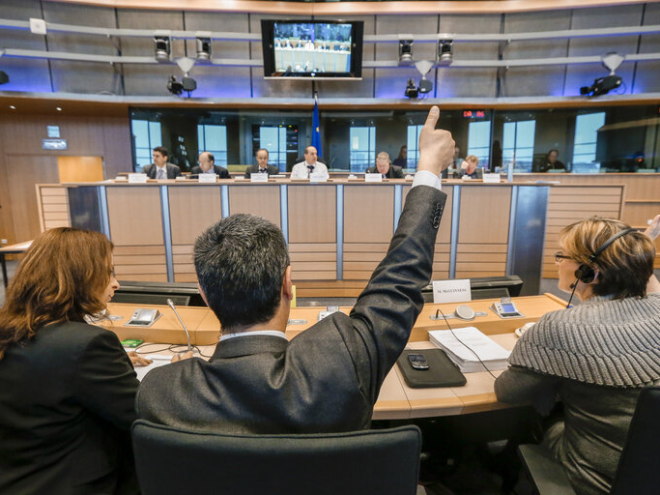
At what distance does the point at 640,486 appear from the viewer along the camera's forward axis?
2.53ft

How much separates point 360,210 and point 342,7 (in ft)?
14.0

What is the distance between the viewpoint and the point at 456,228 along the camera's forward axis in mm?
4206

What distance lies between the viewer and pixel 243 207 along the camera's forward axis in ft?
14.0

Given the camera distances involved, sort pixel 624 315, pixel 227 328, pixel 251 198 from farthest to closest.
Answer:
pixel 251 198, pixel 624 315, pixel 227 328

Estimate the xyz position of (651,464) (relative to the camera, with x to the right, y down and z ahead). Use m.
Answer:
(0.66, 0.45, 0.75)

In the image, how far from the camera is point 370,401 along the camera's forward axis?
0.68 metres

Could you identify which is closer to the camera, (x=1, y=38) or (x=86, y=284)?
(x=86, y=284)

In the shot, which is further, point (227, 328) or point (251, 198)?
point (251, 198)

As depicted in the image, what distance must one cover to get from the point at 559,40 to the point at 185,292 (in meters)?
7.40

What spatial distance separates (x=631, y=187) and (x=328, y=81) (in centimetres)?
528

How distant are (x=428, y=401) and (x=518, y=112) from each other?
6.75 m

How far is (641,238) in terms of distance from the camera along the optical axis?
3.57 ft

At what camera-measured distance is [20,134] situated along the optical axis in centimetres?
663

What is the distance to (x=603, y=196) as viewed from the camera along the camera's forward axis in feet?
16.6

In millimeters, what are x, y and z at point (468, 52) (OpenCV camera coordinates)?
(2463, -3471, 6554)

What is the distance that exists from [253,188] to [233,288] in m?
3.70

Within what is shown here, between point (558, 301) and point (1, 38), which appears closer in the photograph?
point (558, 301)

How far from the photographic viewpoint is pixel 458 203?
13.6 feet

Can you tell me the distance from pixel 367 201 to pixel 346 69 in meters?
3.10

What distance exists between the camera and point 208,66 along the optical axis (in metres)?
6.65

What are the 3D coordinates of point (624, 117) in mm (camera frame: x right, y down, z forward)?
(4895, -2159, 6076)

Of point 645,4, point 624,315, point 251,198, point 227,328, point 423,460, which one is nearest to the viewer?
point 227,328
